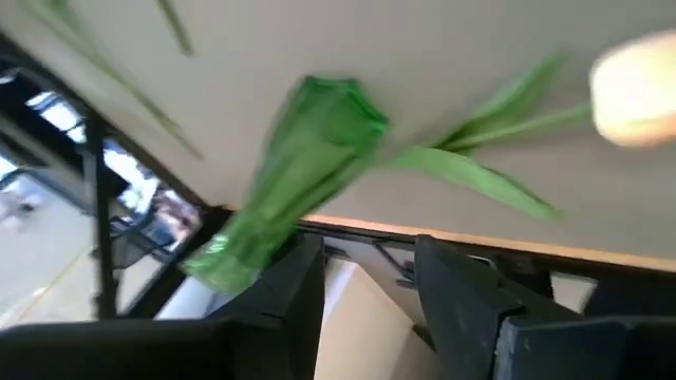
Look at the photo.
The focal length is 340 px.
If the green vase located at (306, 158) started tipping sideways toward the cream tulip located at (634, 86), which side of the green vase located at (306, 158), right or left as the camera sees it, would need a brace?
right

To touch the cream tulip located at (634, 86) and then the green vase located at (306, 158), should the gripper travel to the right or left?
left

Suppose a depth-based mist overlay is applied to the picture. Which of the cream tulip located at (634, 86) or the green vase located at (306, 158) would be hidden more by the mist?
the green vase

